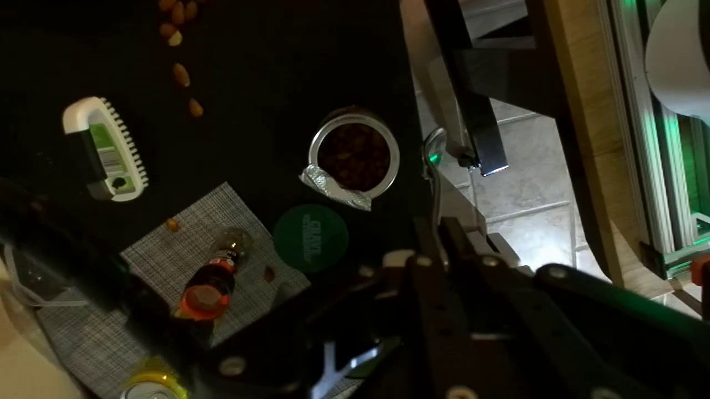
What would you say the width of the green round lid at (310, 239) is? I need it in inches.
3.5in
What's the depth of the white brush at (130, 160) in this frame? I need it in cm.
41.7cm
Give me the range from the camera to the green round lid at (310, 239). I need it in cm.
47.0cm
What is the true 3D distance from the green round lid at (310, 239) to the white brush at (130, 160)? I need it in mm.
205mm
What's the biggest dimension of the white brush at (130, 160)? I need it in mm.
107mm
